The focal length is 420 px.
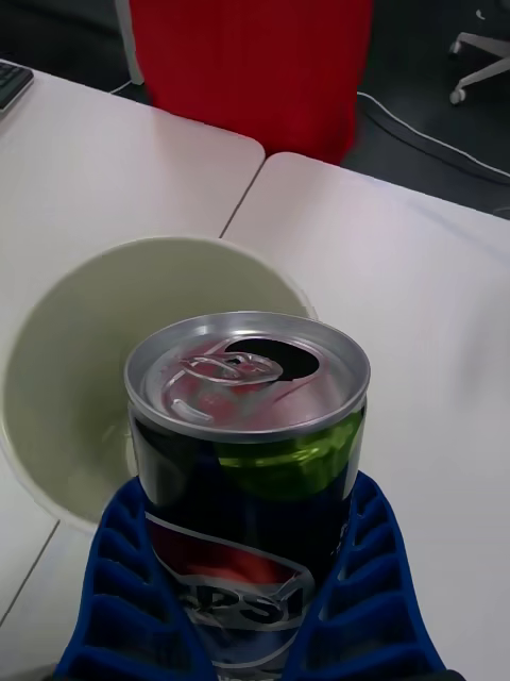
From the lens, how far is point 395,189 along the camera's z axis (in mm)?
652

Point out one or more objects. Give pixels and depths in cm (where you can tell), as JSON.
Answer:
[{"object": "can", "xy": [250, 426]}, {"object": "red chair", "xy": [255, 64], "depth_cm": 56.1}]

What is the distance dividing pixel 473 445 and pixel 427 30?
8.129ft

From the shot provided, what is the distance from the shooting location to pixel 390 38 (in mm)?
2089

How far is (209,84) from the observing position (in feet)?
1.997

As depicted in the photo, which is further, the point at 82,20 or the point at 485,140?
the point at 82,20

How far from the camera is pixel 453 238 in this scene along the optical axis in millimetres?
613

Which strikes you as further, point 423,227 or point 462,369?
point 423,227

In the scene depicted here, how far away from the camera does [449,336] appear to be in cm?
53.8

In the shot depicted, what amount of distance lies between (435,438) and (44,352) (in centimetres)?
41.4

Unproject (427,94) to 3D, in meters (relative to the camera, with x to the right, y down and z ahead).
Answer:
(0.797, -1.138, 1.897)

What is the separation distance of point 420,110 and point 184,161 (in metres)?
1.664

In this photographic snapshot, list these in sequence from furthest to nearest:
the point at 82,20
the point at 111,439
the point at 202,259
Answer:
the point at 82,20
the point at 111,439
the point at 202,259

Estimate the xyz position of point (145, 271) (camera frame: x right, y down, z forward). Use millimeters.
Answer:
(-84, -54, 321)

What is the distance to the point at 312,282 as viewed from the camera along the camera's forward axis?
0.565 m

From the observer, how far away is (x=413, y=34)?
2.108 metres

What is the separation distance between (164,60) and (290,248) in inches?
13.04

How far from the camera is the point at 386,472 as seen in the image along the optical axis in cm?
45.8
